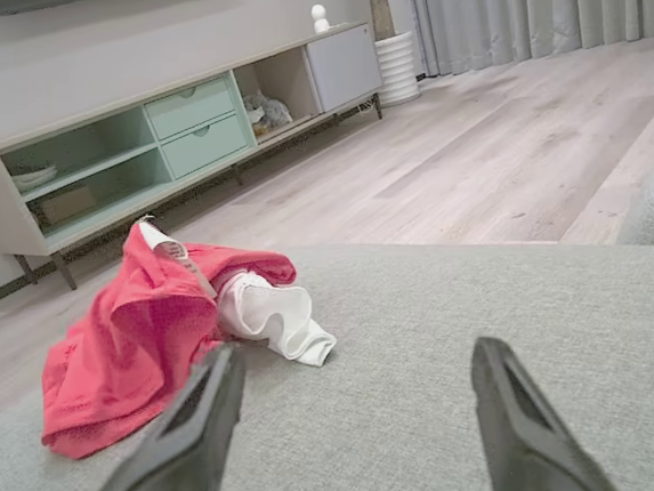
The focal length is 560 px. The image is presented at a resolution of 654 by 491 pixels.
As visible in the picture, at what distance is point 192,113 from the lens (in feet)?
7.38

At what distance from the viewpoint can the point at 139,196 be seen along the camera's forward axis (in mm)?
2156

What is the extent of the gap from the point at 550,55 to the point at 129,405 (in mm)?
3677

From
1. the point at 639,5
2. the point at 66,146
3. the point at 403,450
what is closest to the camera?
the point at 403,450

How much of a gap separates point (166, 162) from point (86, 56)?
0.58 m

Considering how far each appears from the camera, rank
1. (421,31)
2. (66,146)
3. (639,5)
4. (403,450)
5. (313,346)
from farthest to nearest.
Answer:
(421,31)
(639,5)
(66,146)
(313,346)
(403,450)

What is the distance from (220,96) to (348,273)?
202.5 centimetres

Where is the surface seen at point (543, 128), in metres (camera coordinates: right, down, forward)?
(0.780, -0.416, 2.059)

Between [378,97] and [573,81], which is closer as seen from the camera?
[573,81]

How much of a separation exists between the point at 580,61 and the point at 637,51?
0.947 ft

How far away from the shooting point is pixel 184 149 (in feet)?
7.30

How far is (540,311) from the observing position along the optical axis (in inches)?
12.15

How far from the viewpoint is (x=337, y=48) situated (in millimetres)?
2834

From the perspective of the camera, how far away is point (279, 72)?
2.83 m

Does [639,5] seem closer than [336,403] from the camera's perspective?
No

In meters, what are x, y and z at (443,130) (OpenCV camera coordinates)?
(0.502, -0.486, 2.483)

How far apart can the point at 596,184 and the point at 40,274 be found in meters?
1.98

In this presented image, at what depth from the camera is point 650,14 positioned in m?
3.10

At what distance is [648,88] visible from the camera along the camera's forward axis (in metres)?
2.16

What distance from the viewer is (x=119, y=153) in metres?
2.17

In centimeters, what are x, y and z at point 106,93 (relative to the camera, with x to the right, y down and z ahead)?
(-89.0, -60.9, 241.0)

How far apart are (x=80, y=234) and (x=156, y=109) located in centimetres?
53.7

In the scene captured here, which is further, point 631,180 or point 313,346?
point 631,180
